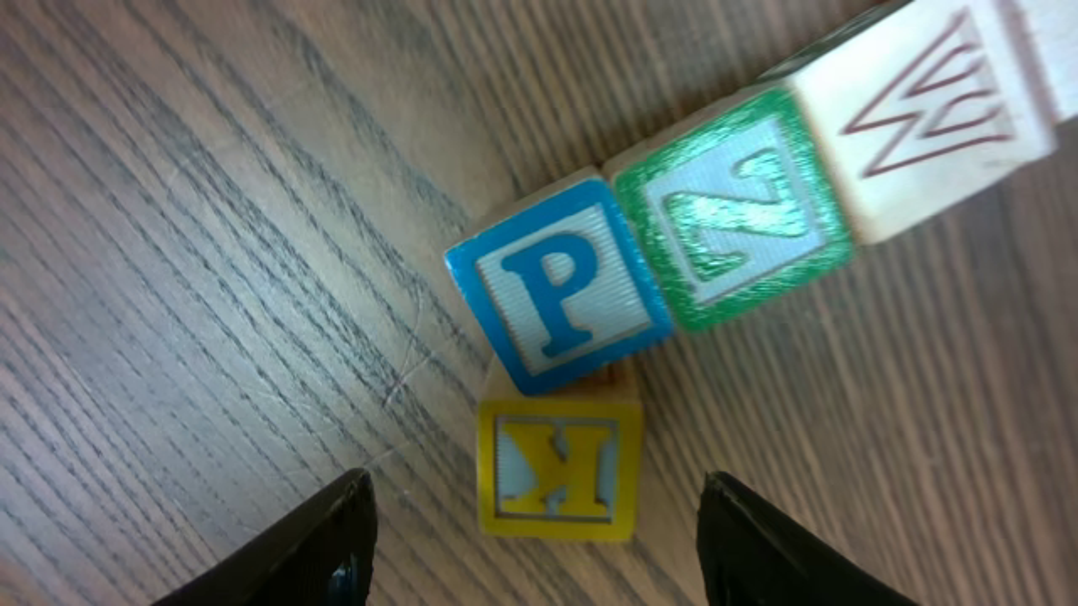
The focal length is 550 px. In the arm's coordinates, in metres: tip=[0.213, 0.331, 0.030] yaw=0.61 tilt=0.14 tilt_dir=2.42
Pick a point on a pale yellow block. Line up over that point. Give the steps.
Pale yellow block: at (560, 438)
Spot straight below the gripper: (534, 478)
Gap right in the picture ≈ 0.005 m
Gap up in the picture ≈ 0.009 m
Picture right, in the arm's axes = (cos(yaw), sin(yaw)) = (cos(0.61), sin(0.61)) = (0.820, 0.573)
Picture up, in the arm's axes = (-sin(yaw), cos(yaw)) = (-0.573, 0.820)
Move = gap right × picture right + gap up × picture up = 0.005 × (0.820, 0.573) + 0.009 × (-0.573, 0.820) = (-0.001, 0.010) m
Target = tip + move = (0.213, 0.331) + (-0.001, 0.010) = (0.212, 0.341) m
Length of the move = √((-0.001)² + 0.010²) = 0.010 m
Lined up to begin with (within 0.02 m)? 0.010 < 0.02, so yes
